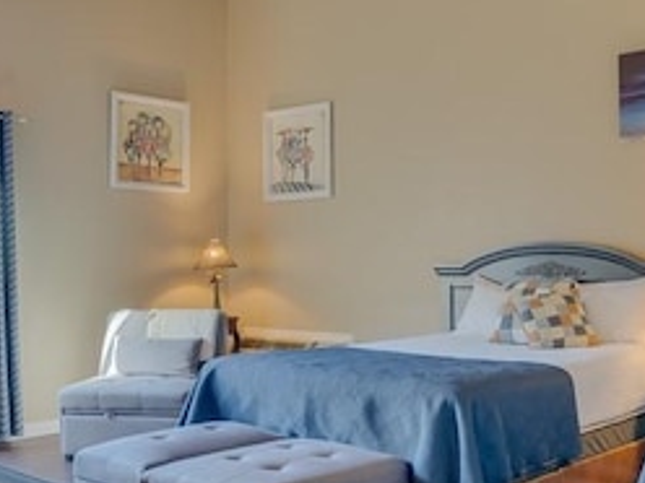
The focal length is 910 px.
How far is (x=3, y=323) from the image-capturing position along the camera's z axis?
5.78 metres

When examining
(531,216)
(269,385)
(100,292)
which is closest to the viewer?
(269,385)

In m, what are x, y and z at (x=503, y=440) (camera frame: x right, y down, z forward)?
(0.69, 0.76, 3.41)

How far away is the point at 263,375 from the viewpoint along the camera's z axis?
13.1ft

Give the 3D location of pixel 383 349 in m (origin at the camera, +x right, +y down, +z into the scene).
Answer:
(0.31, 0.55, 4.62)

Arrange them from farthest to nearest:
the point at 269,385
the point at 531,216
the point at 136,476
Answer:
the point at 531,216
the point at 269,385
the point at 136,476

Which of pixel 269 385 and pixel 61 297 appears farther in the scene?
pixel 61 297

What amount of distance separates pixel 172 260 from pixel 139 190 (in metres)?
0.58

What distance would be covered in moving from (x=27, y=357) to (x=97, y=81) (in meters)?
1.94

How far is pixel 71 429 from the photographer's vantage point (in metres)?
5.26

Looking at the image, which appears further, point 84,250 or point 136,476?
point 84,250

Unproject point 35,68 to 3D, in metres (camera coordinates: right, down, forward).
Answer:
(-1.87, -1.12, 6.09)

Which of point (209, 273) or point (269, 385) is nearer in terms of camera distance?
point (269, 385)

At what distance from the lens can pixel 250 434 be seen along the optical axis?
3756mm

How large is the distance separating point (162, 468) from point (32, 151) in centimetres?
339

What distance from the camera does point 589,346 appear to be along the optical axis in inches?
180

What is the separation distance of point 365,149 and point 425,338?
171 cm

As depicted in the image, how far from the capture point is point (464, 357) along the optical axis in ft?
13.8

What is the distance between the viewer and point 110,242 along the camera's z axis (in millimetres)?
6449

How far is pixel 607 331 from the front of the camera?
188 inches

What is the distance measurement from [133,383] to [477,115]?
262 cm

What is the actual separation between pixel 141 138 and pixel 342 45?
158cm

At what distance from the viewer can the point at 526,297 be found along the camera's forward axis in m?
4.79
